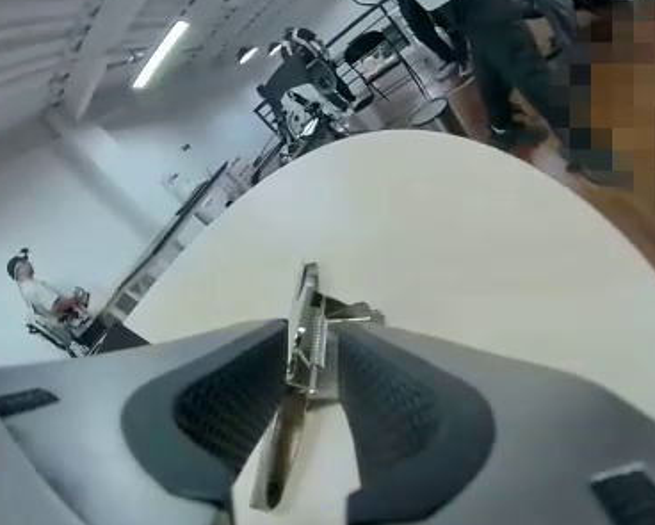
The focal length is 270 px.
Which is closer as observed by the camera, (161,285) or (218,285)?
(218,285)

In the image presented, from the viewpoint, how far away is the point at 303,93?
94.3 cm

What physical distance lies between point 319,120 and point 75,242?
3135 mm

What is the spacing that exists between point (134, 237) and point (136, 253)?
21.6 cm

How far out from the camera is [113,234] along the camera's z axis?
277.9 centimetres

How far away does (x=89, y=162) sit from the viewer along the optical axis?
8.139ft

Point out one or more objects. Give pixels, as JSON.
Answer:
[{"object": "cream table", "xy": [497, 266]}]

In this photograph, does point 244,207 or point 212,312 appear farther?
point 244,207

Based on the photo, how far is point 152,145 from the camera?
3.367m

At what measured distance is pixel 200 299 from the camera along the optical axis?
1.295 ft

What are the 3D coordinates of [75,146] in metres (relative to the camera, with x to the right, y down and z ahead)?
(-3.102, -1.180, 2.304)

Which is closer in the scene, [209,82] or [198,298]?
[198,298]

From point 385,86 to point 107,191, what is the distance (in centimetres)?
363.1

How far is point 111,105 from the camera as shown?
9.287 feet

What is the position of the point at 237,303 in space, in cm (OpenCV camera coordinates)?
(-10.3, 5.0, 31.0)

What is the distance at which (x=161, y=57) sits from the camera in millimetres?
2376

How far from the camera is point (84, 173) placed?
8.347ft

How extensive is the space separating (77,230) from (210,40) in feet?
12.920
